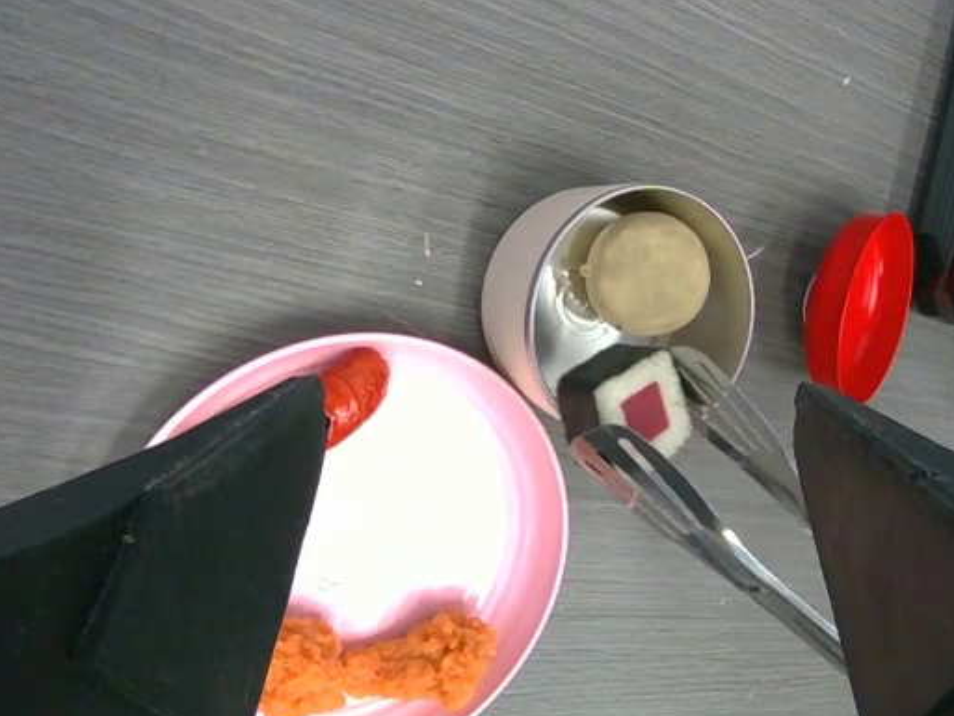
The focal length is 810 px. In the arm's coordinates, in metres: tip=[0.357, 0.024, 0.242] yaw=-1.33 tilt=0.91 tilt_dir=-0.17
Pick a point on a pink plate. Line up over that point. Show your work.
Pink plate: pixel (436, 525)
Spot straight below the gripper: (322, 308)
Offset right in the image ≈ 0.051 m
Offset up in the image ≈ -0.104 m
Image right, in the arm's axes = (cos(yaw), sin(yaw)) = (cos(-1.33), sin(-1.33)) = (0.238, -0.971)
Image up, in the arm's axes = (-sin(yaw), cos(yaw)) = (0.971, 0.238)
Move = offset right × image right + offset up × image up = 0.051 × (0.238, -0.971) + (-0.104) × (0.971, 0.238) = (-0.089, -0.074) m
Target = tip + move = (0.357, 0.024) + (-0.089, -0.074) = (0.268, -0.050) m
Length of the move = √((-0.089)² + (-0.074)²) = 0.116 m
Lined up to begin with (within 0.02 m)? 0.116 ≥ 0.02, so no
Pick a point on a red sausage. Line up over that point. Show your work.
Red sausage: pixel (354, 376)
Spot straight below the gripper: (322, 308)
Offset right in the image ≈ 0.009 m
Offset up in the image ≈ -0.027 m
Image right, in the arm's axes = (cos(yaw), sin(yaw)) = (cos(-1.33), sin(-1.33)) = (0.238, -0.971)
Image up, in the arm's axes = (-sin(yaw), cos(yaw)) = (0.971, 0.238)
Move = offset right × image right + offset up × image up = 0.009 × (0.238, -0.971) + (-0.027) × (0.971, 0.238) = (-0.024, -0.015) m
Target = tip + move = (0.357, 0.024) + (-0.024, -0.015) = (0.333, 0.009) m
Length of the move = √((-0.024)² + (-0.015)²) = 0.028 m
Lined up to begin with (within 0.02 m)? 0.028 ≥ 0.02, so no
